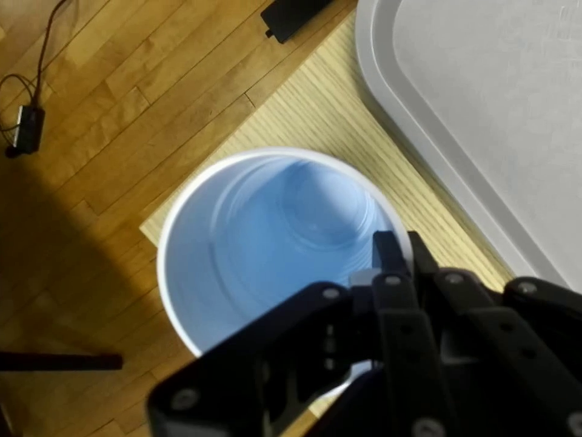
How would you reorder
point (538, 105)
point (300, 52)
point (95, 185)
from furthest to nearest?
point (95, 185) > point (300, 52) > point (538, 105)

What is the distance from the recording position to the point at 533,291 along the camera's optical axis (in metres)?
0.115

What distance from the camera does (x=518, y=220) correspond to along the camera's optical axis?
0.253 m

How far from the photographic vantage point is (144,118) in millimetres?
1098

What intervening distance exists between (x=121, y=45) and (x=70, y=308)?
740mm

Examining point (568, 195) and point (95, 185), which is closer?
point (568, 195)

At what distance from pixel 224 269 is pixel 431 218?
135 millimetres

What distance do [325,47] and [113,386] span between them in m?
1.342

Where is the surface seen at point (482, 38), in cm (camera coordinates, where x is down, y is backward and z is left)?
(-9.8, -23.5, -10.5)

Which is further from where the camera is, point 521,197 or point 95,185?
point 95,185

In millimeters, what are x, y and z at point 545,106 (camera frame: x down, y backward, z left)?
(-62, -236, -141)

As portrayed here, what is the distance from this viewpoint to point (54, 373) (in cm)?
137.6

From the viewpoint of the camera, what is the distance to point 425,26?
240mm

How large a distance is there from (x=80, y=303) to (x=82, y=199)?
0.307 metres

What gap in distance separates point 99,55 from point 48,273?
0.620m

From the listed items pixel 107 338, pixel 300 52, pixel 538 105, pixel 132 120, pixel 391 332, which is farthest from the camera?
pixel 107 338

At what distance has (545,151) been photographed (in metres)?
0.241

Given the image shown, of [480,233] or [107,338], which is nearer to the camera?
[480,233]

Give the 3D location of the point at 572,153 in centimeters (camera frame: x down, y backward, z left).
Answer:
(-3.6, -23.8, -15.8)

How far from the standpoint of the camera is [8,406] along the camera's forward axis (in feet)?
4.765

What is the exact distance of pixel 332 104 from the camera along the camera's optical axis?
26.5 centimetres

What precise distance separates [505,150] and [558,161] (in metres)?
0.029

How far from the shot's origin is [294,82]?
0.266 m
